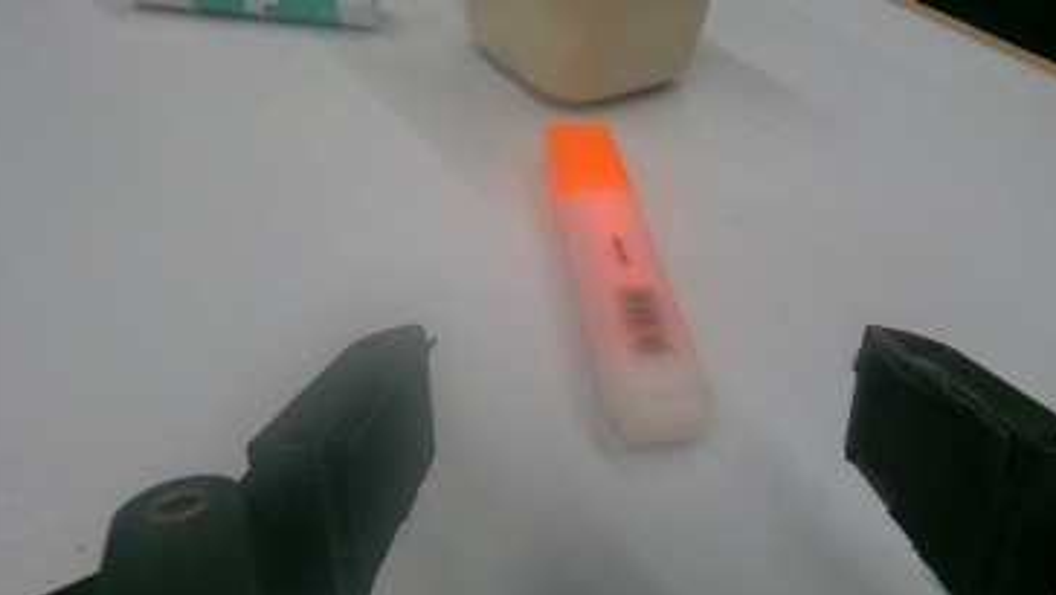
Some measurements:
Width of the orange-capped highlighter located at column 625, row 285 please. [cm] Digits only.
2.4
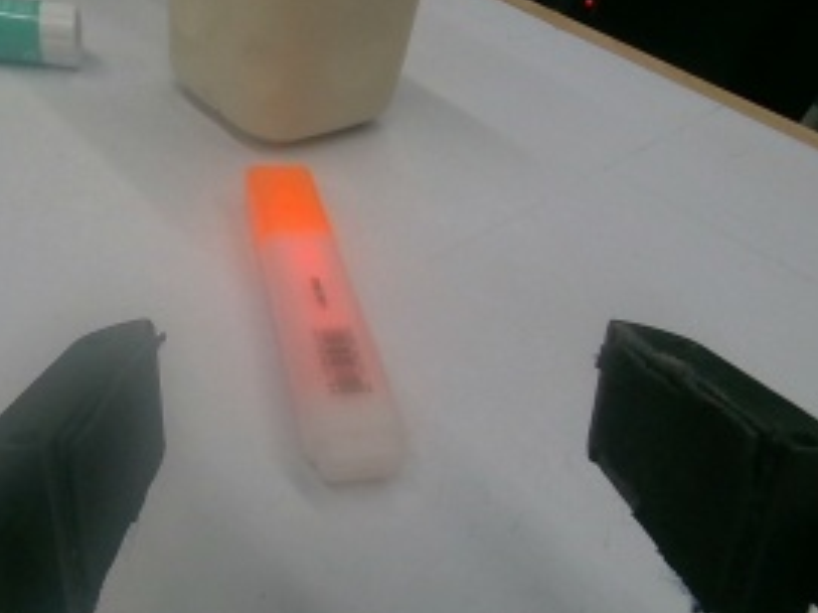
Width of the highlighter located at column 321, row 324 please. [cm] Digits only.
2.4
